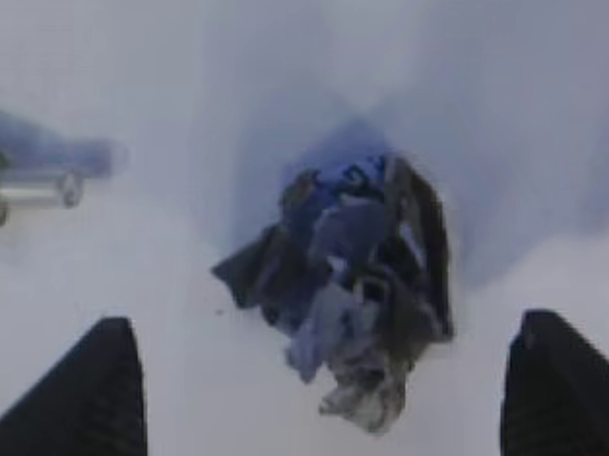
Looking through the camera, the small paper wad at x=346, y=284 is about 5 in away.
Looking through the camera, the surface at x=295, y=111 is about 5 in away.
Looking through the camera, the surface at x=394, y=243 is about 5 in away.
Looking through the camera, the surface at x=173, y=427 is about 6 in away.
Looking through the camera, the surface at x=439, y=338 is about 5 in away.
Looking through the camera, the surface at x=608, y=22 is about 5 in away.
